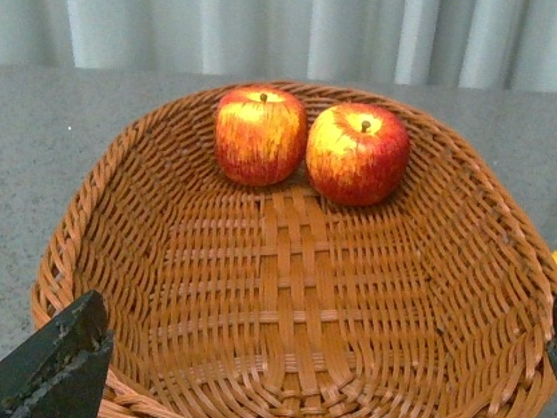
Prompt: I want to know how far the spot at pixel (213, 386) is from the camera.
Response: About 24.7 cm.

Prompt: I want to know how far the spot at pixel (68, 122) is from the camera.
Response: About 52.3 cm.

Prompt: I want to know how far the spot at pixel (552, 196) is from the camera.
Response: About 43.1 cm.

